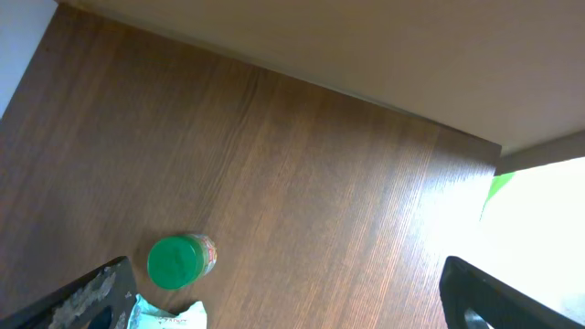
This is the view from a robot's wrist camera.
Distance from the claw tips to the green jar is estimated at 31.8 centimeters.
